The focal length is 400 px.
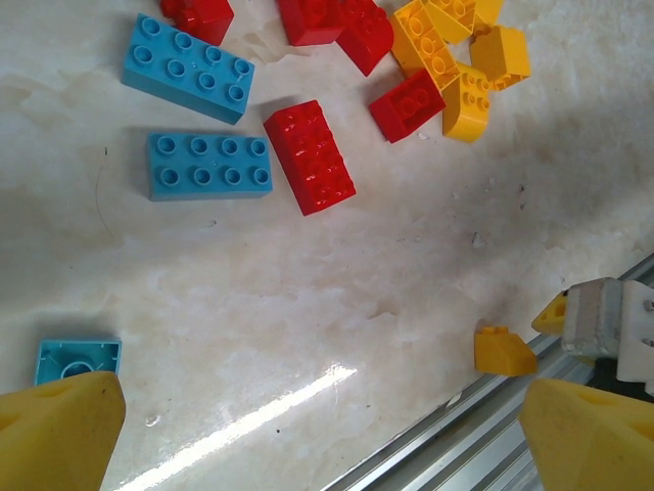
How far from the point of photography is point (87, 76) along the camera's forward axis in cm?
20.5

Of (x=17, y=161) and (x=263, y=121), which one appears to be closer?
(x=17, y=161)

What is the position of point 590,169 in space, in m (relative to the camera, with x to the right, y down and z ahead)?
(0.287, -0.084, 0.422)

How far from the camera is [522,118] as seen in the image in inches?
14.75

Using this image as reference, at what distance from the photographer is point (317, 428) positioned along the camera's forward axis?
9.78 inches

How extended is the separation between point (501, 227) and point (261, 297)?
0.736ft

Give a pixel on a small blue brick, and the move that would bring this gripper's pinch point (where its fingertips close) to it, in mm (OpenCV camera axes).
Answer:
(77, 358), offset (-110, 15, 85)

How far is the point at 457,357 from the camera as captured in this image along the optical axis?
1.014 ft

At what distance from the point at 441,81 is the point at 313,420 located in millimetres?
258

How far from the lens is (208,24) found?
20.8 centimetres

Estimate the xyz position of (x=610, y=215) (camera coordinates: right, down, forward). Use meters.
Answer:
(0.316, -0.037, 0.433)

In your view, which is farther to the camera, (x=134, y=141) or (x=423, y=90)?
(x=423, y=90)

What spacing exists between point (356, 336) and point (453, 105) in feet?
0.635

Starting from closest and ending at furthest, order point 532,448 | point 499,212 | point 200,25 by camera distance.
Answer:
1. point 532,448
2. point 200,25
3. point 499,212

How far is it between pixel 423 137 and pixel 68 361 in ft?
0.891

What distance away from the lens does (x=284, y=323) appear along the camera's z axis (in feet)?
0.802

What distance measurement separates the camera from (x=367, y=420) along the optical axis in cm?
26.6

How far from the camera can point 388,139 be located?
11.44 inches
